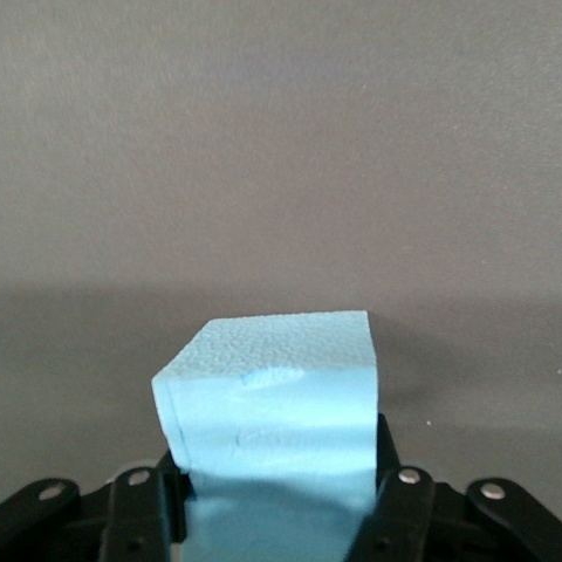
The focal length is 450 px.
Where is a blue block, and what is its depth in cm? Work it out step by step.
Location: (267, 401)
Opposite edges: (166, 436), (375, 436)
Size in the image = 375 - 166 = 209 px
Actual size: about 5.5 cm
Distance from the camera = focal length * actual size / size in the image = 450 * 5.5 / 209 = 11.8 cm
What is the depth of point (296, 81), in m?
0.16
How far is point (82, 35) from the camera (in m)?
0.16
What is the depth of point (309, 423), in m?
0.12
